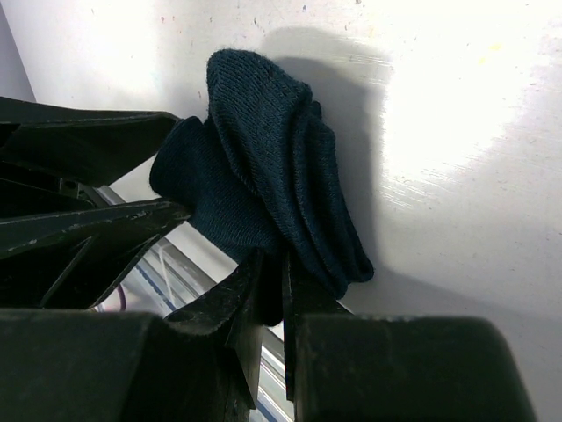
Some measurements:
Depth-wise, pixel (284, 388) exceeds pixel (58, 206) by 33 mm.
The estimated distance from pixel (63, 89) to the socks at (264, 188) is 368 mm.
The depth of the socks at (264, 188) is 127 mm.
